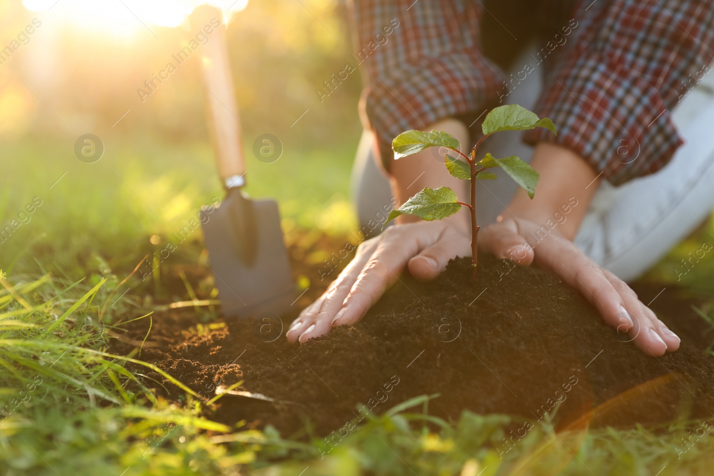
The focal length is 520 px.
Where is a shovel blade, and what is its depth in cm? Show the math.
Pixel: (256, 274)
Endpoints: (234, 201), (262, 312)
Size in pixels = sqrt((262 - 234)^2 + (312 - 201)^2) = 114 px
Physical size: about 11.4 cm
Distance = focal length * physical size / size in pixels = 520 * 11.4 / 114 = 52.0 cm
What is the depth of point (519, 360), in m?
0.311
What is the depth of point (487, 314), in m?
0.328
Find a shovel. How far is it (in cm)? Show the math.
Pixel: (237, 213)
Endpoints: (205, 7), (259, 313)
Size in pixels = sqrt((259 - 205)^2 + (313 - 7)^2) = 311 px
Physical size: about 31.6 cm
Distance = focal length * physical size / size in pixels = 520 * 31.6 / 311 = 52.8 cm
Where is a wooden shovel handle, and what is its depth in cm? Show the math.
Pixel: (222, 102)
Endpoints: (212, 8), (230, 176)
Size in pixels = sqrt((230 - 212)^2 + (176 - 8)^2) = 169 px
Physical size: about 17.7 cm
Distance = focal length * physical size / size in pixels = 520 * 17.7 / 169 = 54.5 cm
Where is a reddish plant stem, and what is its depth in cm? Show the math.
Pixel: (474, 204)
Endpoints: (474, 278), (480, 138)
Size in pixels = sqrt((480 - 474)^2 + (278 - 138)^2) = 140 px
Physical size: about 8.9 cm
Distance = focal length * physical size / size in pixels = 520 * 8.9 / 140 = 33.1 cm
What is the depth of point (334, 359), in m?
0.313
